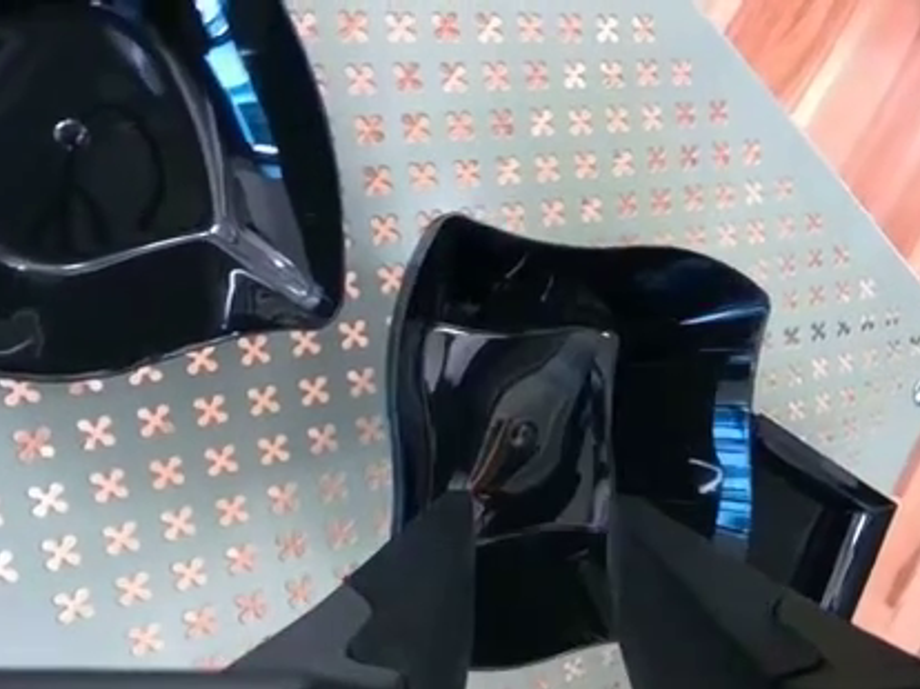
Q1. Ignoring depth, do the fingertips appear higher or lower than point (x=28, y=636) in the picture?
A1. Higher

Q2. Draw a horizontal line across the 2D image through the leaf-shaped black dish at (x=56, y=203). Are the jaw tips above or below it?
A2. Below

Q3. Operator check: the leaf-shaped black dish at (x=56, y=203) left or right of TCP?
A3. Left

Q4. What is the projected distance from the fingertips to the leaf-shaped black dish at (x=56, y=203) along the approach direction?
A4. 2.9cm

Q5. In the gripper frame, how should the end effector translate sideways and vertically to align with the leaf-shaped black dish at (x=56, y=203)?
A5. Left: 8.4cm; up: 4.6cm

